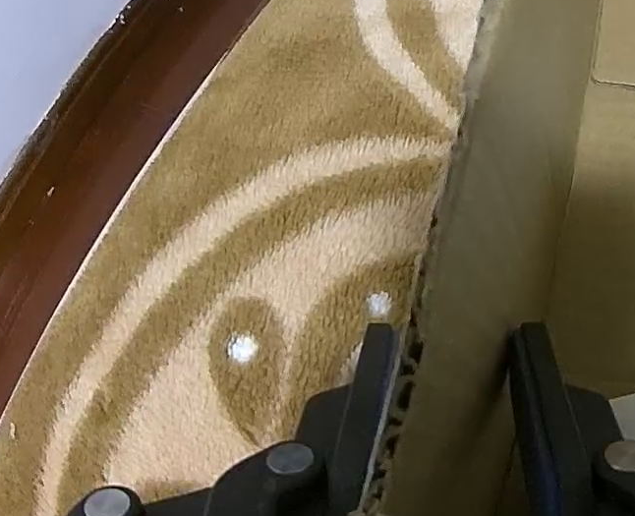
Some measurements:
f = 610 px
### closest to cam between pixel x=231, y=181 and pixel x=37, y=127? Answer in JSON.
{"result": "pixel x=231, y=181"}

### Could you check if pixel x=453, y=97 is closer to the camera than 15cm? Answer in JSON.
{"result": false}

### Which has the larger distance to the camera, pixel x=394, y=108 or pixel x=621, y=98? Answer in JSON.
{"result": "pixel x=394, y=108"}

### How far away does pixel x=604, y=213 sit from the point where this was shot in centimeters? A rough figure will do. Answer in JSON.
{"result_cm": 17}

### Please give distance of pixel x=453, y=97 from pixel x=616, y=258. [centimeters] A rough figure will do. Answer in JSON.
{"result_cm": 9}

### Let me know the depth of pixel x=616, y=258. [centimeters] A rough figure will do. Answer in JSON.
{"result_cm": 16}

